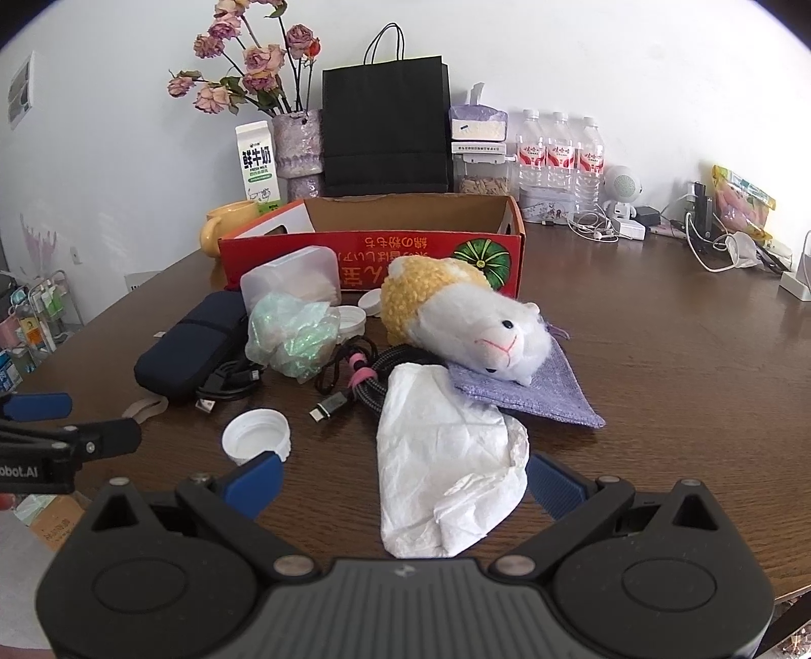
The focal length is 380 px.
**What length does the plush hamster have in inches? Number only.**
4.4

**Say the depth of the plush hamster. (Unit: inches) Number only.**
8.5

**What's the as-the-crow-flies distance from the plush hamster at (443,307) to the red box at (373,241) in inches? Number only.**
6.0

**Do you think the crinkled plastic bag at (291,332) or the red box is closer to the camera?**
crinkled plastic bag

